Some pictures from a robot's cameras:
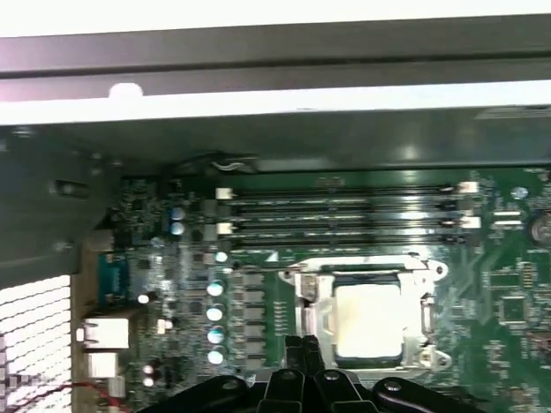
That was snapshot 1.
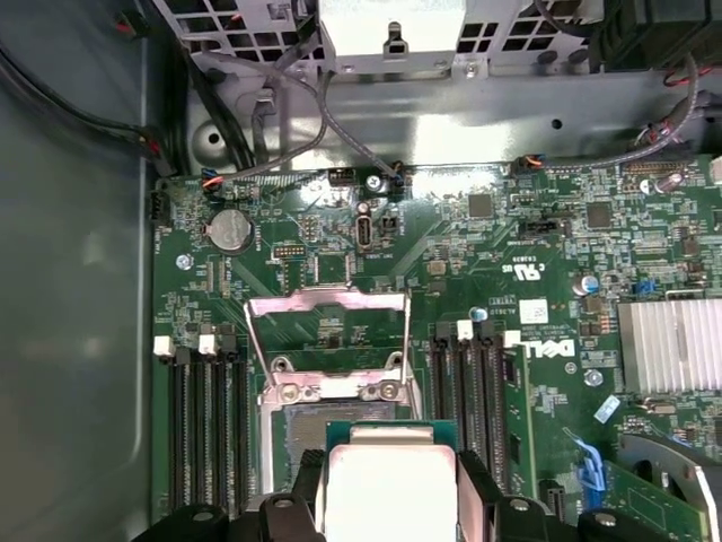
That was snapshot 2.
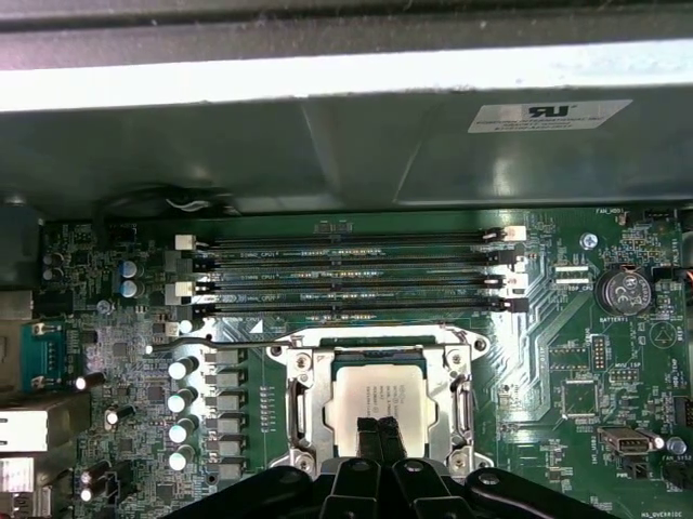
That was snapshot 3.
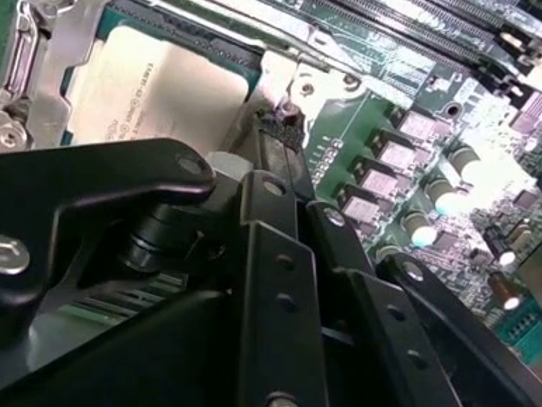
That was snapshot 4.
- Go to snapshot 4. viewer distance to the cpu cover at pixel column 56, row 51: 13.6 centimetres
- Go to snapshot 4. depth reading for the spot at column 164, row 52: 13.8 centimetres
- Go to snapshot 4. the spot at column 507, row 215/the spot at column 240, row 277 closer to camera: the spot at column 240, row 277
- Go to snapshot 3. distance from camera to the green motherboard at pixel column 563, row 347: 19.7 centimetres
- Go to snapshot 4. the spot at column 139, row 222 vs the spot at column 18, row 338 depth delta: 3.4 centimetres
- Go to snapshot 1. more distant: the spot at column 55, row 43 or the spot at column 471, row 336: the spot at column 471, row 336
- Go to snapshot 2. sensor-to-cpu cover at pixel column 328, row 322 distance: 21.6 centimetres
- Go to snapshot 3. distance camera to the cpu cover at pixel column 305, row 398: 19.2 centimetres
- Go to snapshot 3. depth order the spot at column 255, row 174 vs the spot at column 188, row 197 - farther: the spot at column 188, row 197
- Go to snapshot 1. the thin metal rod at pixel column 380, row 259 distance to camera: 21.6 centimetres
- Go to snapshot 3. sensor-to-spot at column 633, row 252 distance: 19.8 centimetres
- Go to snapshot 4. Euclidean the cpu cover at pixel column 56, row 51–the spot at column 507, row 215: 14.8 centimetres
